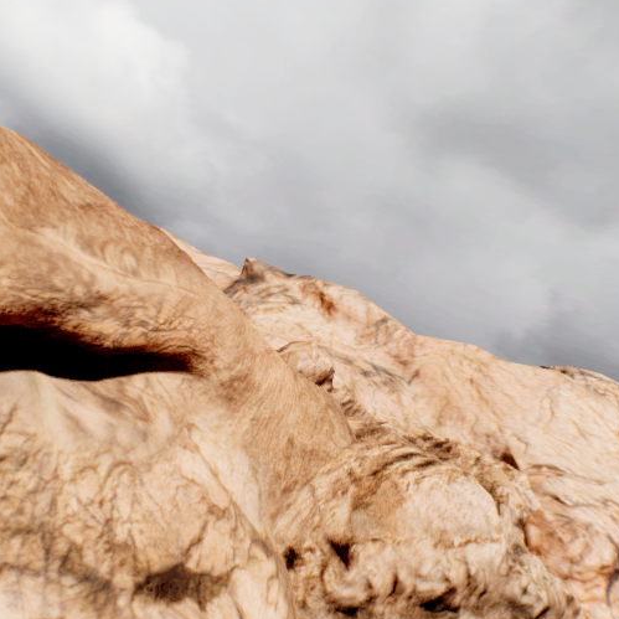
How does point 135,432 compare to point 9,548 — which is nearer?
point 9,548

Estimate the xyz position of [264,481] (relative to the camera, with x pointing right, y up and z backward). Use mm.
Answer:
(-1009, -3937, -9088)

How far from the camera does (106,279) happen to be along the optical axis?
6946mm

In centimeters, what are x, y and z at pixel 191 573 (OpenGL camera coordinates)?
(-187, -422, -640)

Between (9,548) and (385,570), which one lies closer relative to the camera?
(9,548)

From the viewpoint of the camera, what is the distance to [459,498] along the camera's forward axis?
30.0 ft

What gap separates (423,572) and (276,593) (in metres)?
3.13

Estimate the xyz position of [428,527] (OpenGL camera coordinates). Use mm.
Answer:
(2640, -4844, -8781)

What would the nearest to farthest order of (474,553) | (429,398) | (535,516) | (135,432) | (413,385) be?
(135,432), (474,553), (535,516), (429,398), (413,385)

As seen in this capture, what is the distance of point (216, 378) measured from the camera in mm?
8991

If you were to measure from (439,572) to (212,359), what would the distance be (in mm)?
6556

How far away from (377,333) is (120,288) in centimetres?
2647

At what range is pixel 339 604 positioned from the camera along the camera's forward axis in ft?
26.8

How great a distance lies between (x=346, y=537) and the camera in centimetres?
920

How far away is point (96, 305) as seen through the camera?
6741 millimetres

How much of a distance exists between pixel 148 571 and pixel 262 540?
330 cm

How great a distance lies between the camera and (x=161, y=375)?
8.40 metres

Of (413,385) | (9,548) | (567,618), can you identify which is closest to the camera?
(9,548)

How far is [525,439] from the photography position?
19157mm

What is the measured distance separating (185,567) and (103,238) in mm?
6074

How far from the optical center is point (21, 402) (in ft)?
21.3

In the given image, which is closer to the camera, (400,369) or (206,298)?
(206,298)

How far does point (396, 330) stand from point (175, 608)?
2789 centimetres
